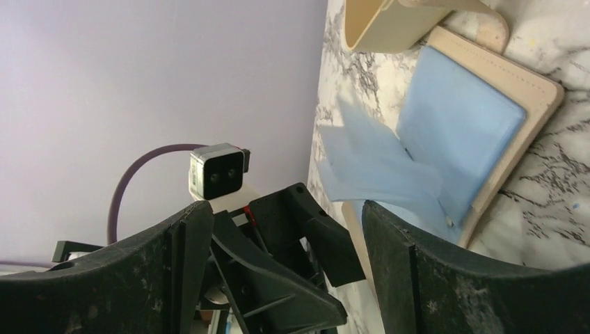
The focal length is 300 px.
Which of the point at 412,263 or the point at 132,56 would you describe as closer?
the point at 412,263

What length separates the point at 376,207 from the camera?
0.128 metres

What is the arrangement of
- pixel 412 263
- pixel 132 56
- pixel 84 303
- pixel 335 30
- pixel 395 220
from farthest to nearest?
pixel 132 56, pixel 335 30, pixel 395 220, pixel 412 263, pixel 84 303

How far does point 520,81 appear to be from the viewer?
12.2cm

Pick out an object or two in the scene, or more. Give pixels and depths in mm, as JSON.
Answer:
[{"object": "oval beige tray", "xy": [379, 28], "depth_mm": 180}]

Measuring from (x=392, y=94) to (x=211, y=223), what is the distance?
18.1 centimetres

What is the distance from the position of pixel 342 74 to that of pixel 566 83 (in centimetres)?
34.2

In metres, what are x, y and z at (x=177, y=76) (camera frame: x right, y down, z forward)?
(-0.262, -0.201, 0.657)

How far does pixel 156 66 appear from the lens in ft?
2.119

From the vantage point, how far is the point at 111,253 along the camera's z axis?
0.084m

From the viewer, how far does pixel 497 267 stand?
0.066 m

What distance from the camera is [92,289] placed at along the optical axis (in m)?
0.063

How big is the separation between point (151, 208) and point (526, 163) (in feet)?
2.654

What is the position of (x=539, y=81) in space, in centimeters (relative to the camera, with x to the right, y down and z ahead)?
(9.2, -3.3, 11.3)

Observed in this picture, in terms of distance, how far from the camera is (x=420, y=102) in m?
0.190

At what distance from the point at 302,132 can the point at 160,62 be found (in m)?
0.348

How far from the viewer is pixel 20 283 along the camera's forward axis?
1.87 inches

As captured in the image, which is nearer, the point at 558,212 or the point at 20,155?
the point at 558,212
